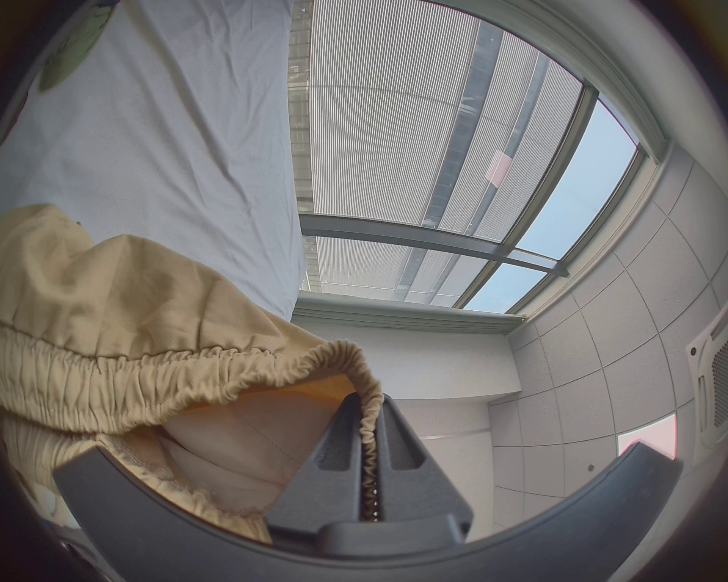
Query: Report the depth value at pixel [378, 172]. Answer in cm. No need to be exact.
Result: 110 centimeters
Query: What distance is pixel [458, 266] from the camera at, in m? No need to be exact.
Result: 1.63 meters
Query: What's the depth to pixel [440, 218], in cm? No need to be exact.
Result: 134 centimeters
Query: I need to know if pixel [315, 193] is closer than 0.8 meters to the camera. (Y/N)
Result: N
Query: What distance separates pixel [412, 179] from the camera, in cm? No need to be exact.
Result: 113 centimeters
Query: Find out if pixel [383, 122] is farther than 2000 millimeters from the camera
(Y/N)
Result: N
